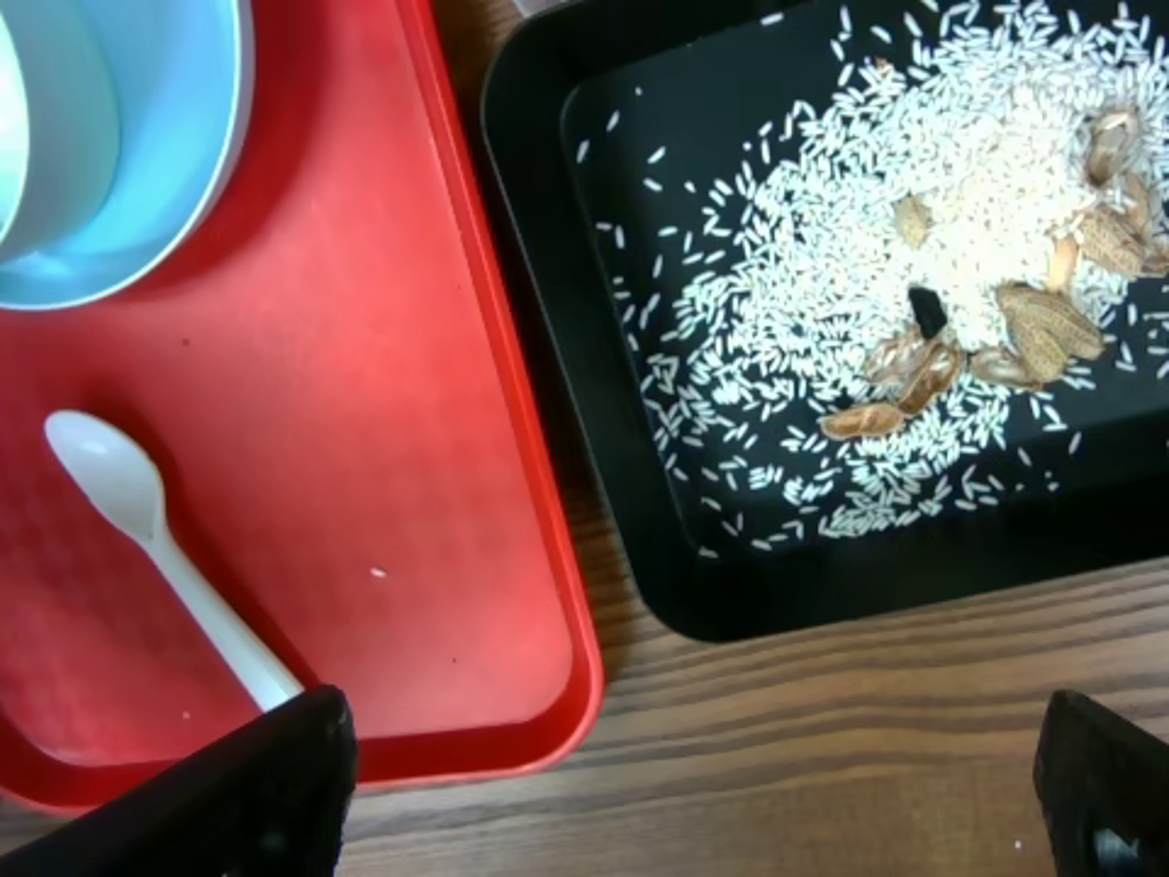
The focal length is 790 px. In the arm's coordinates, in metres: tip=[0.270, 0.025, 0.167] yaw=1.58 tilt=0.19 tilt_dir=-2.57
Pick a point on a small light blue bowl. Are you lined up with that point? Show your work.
Small light blue bowl: at (174, 40)
Spot straight below the gripper: (750, 403)
Offset right in the image ≈ -0.183 m
Offset up in the image ≈ 0.114 m
Image right, in the arm's axes = (cos(yaw), sin(yaw)) = (cos(1.58), sin(1.58)) = (-0.009, 1.000)
Image up, in the arm's axes = (-sin(yaw), cos(yaw)) = (-1.000, -0.009)
Move = offset right × image right + offset up × image up = -0.183 × (-0.009, 1.000) + 0.114 × (-1.000, -0.009) = (-0.112, -0.184) m
Goal = tip + move = (0.270, 0.025) + (-0.112, -0.184) = (0.158, -0.159) m
Length of the move = √((-0.112)² + (-0.184)²) = 0.215 m
Lined up (within 0.02 m)? 0.215 ≥ 0.02, so no
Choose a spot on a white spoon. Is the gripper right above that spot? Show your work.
White spoon: at (103, 459)
Spot straight below the gripper: (750, 403)
Offset right in the image ≈ -0.238 m
Offset up in the image ≈ -0.027 m
Image right, in the arm's axes = (cos(yaw), sin(yaw)) = (cos(1.58), sin(1.58)) = (-0.009, 1.000)
Image up, in the arm's axes = (-sin(yaw), cos(yaw)) = (-1.000, -0.009)
Move = offset right × image right + offset up × image up = -0.238 × (-0.009, 1.000) + (-0.027) × (-1.000, -0.009) = (0.029, -0.238) m
Goal = tip + move = (0.270, 0.025) + (0.029, -0.238) = (0.299, -0.213) m
Length of the move = √(0.029² + (-0.238)²) = 0.240 m
Lined up (within 0.02 m)? 0.240 ≥ 0.02, so no
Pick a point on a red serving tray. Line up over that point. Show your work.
Red serving tray: at (303, 366)
Spot straight below the gripper: (750, 403)
Offset right in the image ≈ -0.158 m
Offset up in the image ≈ 0.008 m
Image right, in the arm's axes = (cos(yaw), sin(yaw)) = (cos(1.58), sin(1.58)) = (-0.009, 1.000)
Image up, in the arm's axes = (-sin(yaw), cos(yaw)) = (-1.000, -0.009)
Move = offset right × image right + offset up × image up = -0.158 × (-0.009, 1.000) + 0.008 × (-1.000, -0.009) = (-0.007, -0.158) m
Goal = tip + move = (0.270, 0.025) + (-0.007, -0.158) = (0.263, -0.133) m
Length of the move = √((-0.007)² + (-0.158)²) = 0.158 m
Lined up before the move (within 0.02 m)? 0.158 ≥ 0.02, so no
